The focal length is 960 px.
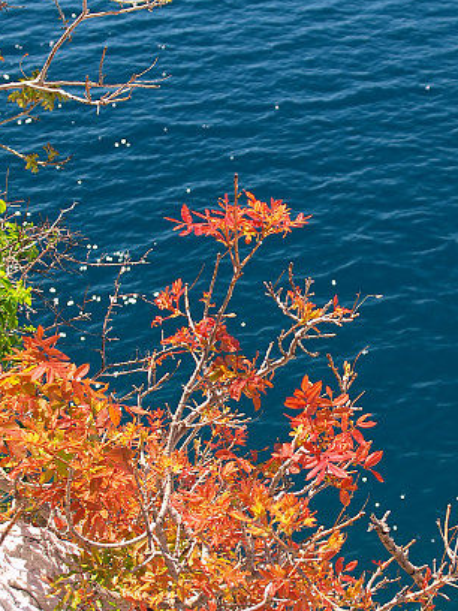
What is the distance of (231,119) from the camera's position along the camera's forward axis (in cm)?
3315

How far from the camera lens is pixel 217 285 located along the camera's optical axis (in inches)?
1045

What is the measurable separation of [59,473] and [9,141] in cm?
2405

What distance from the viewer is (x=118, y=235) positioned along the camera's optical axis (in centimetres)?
2810

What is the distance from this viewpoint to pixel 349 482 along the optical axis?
32.5 ft

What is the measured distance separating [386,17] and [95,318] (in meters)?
20.4

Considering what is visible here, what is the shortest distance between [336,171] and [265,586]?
21700mm

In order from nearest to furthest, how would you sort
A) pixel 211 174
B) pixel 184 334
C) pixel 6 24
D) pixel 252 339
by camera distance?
pixel 184 334
pixel 252 339
pixel 211 174
pixel 6 24

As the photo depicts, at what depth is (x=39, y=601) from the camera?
11.1 meters

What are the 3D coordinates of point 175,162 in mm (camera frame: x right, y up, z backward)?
(-1693, 4593, -31225)

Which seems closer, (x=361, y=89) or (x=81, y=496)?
(x=81, y=496)

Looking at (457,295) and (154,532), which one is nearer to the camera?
(154,532)

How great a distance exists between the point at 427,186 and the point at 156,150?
8.95m

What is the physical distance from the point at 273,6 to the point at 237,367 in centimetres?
3099

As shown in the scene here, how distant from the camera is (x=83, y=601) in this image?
35.2ft

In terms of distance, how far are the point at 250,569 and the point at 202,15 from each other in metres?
31.8

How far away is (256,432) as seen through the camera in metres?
22.4

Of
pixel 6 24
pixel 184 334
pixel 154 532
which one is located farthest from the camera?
pixel 6 24

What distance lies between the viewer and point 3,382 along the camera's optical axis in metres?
9.90

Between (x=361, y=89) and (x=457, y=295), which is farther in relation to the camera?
(x=361, y=89)

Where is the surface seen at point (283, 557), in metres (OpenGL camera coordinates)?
(0.60, -2.77, -10.49)

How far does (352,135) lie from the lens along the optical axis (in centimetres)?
3223

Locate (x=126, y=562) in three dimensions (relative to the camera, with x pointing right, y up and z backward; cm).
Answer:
(-113, -285, -1069)
